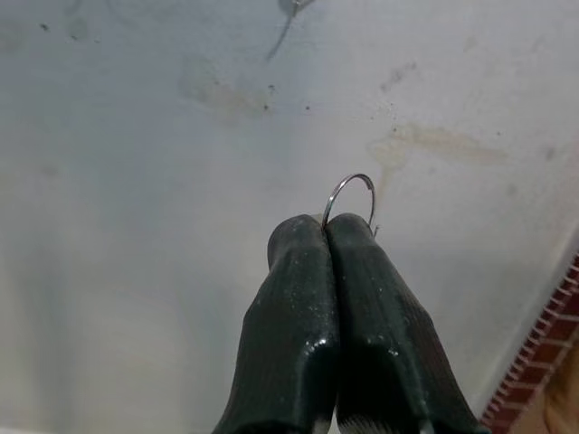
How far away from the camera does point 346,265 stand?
0.230 ft

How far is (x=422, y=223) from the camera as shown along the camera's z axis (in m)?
0.524

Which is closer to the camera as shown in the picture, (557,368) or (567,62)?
(567,62)

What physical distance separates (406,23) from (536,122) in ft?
0.703

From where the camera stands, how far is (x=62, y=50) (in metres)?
0.458

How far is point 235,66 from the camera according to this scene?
0.459 meters

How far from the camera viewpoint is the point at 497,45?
446 mm

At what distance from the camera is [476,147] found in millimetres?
488

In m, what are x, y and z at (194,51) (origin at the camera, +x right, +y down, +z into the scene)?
(-0.118, -0.205, 0.454)

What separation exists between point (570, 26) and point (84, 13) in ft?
1.911

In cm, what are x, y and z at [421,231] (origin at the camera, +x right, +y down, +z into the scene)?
(19.1, 2.3, 52.8)

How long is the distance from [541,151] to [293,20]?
1.204 feet

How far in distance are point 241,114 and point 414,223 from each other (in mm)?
286

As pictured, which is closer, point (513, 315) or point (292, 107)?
point (292, 107)

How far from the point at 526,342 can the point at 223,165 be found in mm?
563

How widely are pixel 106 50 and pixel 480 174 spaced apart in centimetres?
51.7

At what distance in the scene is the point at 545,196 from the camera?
1.660 feet

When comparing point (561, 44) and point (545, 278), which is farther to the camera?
point (545, 278)

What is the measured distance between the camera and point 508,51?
1.469 feet

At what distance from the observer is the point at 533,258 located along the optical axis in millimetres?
544

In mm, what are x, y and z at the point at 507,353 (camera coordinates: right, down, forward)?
(370, 234, 618)
